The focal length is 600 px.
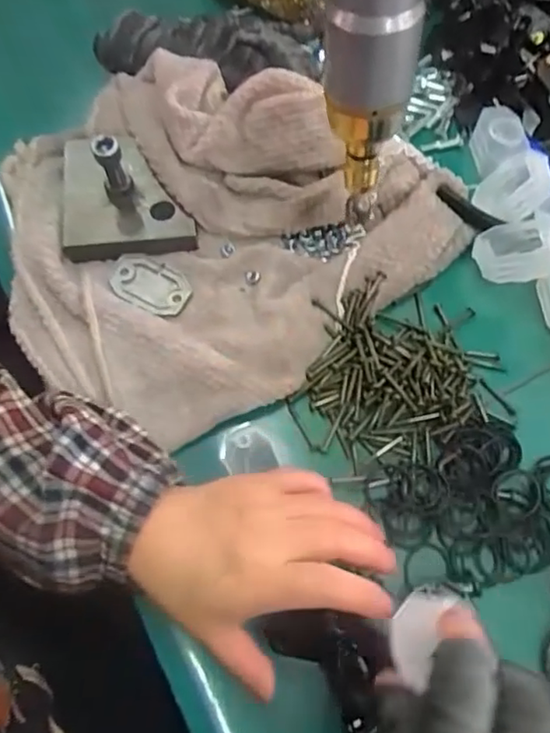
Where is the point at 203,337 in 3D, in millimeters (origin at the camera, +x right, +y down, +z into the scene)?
(-49, -20, 413)

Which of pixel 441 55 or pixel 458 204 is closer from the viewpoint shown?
pixel 458 204

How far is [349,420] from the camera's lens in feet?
1.326

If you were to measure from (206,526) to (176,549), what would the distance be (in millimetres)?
20

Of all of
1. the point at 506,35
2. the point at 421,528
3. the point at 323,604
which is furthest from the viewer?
the point at 506,35

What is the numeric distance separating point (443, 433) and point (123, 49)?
39.3 centimetres

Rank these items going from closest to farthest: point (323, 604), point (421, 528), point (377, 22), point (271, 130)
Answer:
point (377, 22)
point (323, 604)
point (421, 528)
point (271, 130)

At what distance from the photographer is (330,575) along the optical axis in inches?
11.75

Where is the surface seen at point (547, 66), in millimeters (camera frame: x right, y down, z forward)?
(209, -230, 460)

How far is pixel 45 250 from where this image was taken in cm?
42.4

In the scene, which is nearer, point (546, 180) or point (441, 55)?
point (546, 180)

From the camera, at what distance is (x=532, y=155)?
442 mm

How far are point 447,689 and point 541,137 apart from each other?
42.2cm

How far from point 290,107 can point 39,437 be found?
278 millimetres

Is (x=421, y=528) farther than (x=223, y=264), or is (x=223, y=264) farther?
(x=223, y=264)

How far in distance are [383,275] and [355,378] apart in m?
0.076

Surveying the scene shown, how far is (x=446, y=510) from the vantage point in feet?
1.246

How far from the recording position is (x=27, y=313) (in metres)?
0.426

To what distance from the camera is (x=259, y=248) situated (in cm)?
43.8

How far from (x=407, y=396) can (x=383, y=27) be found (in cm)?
22.3

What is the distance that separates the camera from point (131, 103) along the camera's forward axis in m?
0.477

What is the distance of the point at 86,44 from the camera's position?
0.641 metres

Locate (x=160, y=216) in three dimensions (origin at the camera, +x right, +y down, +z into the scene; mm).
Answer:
(-83, -109, 437)
